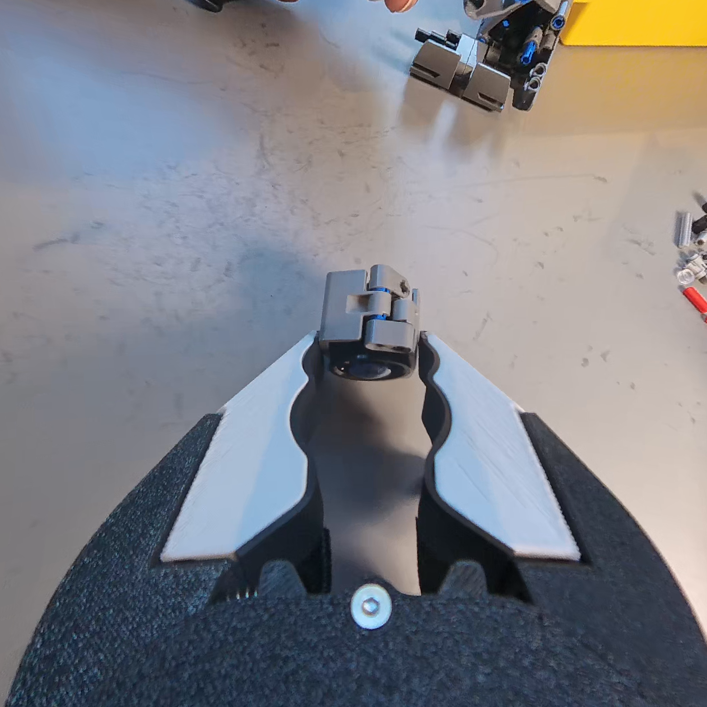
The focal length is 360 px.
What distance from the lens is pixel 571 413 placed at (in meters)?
0.163

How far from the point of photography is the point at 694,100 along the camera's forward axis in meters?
0.239

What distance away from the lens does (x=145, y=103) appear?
0.184 m

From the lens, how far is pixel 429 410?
0.106m

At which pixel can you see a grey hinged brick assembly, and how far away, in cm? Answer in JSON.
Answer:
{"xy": [369, 320], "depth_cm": 12.3}

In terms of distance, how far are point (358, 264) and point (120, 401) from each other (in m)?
0.113

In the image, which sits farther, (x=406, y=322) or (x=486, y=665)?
(x=406, y=322)

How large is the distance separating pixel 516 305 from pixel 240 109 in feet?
0.551

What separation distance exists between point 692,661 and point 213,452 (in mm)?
88

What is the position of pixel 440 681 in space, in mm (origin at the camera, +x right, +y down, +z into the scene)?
(11, 40, 42)

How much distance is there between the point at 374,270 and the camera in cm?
12.9

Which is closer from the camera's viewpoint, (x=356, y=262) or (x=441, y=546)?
(x=441, y=546)

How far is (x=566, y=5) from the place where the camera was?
0.180 meters

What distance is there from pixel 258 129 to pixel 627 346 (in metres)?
0.215

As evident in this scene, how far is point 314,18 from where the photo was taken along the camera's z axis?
21.5cm

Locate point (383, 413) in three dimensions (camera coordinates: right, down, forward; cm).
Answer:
(1.4, 2.6, 15.3)

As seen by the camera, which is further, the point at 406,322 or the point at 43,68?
the point at 43,68

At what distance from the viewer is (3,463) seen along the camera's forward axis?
13.3 cm
